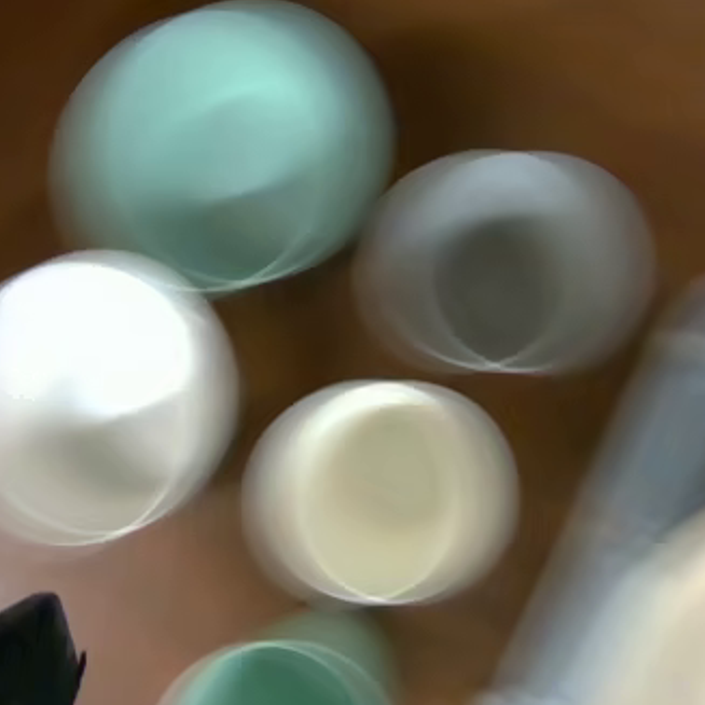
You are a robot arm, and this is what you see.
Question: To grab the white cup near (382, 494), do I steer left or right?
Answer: Left.

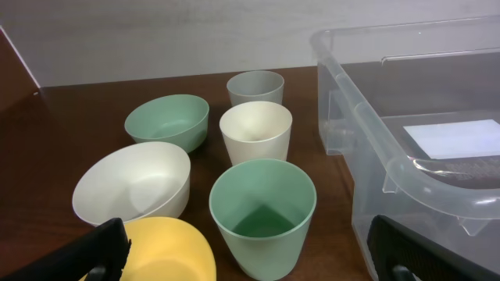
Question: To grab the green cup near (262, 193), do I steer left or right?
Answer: Right.

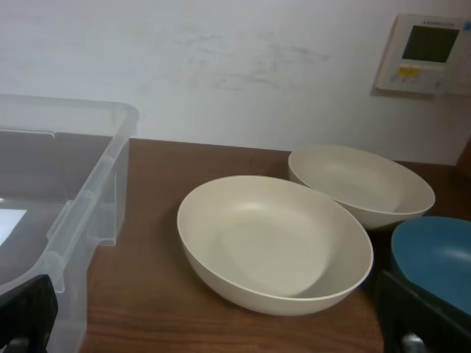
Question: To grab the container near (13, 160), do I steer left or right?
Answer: Left.

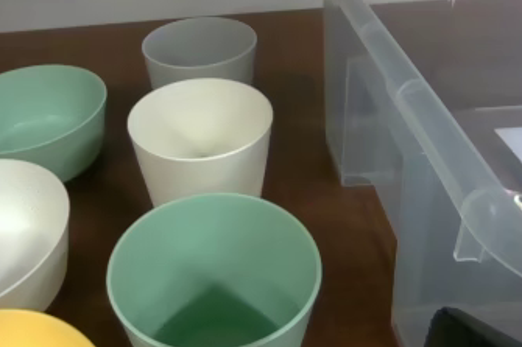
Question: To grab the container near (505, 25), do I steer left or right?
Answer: Right.

